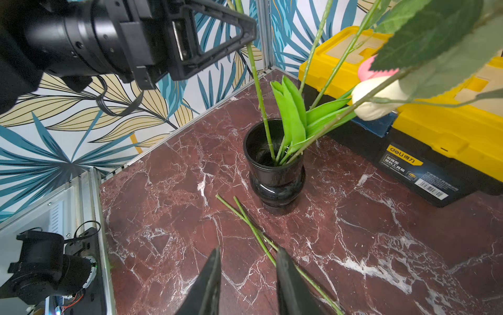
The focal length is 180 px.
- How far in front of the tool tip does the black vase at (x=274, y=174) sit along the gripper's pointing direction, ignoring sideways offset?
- Roughly 15.2 cm.
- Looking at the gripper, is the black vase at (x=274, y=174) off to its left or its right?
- Right.
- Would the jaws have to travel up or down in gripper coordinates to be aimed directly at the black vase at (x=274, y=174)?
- Down.
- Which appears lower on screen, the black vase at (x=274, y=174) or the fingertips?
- The fingertips.
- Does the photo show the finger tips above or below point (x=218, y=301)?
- Above.
